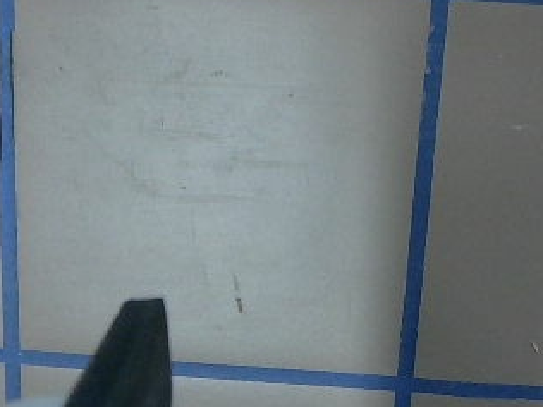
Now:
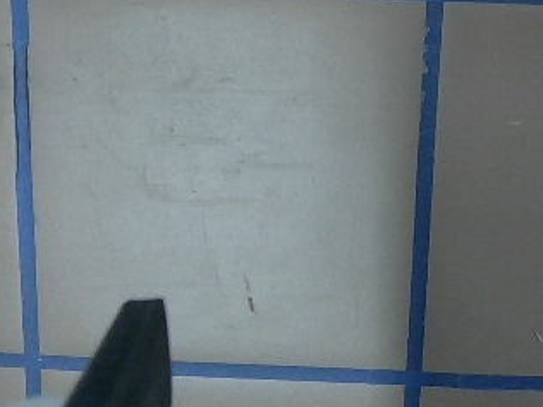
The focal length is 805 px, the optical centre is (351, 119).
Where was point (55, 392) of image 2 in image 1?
[41, 389]
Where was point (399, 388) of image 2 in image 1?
[389, 394]
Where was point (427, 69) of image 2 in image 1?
[429, 69]
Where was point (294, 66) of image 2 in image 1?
[291, 61]
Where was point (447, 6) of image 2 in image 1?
[453, 3]
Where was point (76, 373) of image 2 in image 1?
[62, 370]
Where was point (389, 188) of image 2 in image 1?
[386, 190]
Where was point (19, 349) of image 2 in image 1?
out of view
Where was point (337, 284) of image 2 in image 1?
[329, 286]
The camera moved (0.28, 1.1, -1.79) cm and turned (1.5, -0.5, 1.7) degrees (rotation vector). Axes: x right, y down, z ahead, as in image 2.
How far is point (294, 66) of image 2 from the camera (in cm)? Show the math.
In image 1: (291, 61)
Lens distortion: small
Corrected for the turn = (291, 61) rotated by (-1.5, 0.5, -1.7) degrees = (297, 84)
Parallax in y = 84 - 66 = 18 px
Pixels from centre = 84 - 119 = -35 px
Depth = (focal length * move down - pixels from centre * move ahead) / parallax = (805 * 1.1 - (-35) * (-1.79)) / 18 = (885.5 - 62.65) / 18 = 822.85 / 18 = 45.7 cm
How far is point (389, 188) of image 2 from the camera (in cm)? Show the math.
In image 1: (386, 190)
Lens distortion: small
Corrected for the turn = (386, 190) rotated by (-1.5, 0.5, -1.7) degrees = (396, 210)
Parallax in y = 210 - 188 = 22 px
Pixels from centre = 210 - 119 = 91 px
Depth = (focal length * move down - pixels from centre * move ahead) / parallax = (805 * 1.1 - 91 * (-1.79)) / 22 = (885.5 - (-162.89)) / 22 = 1048.39 / 22 = 47.7 cm
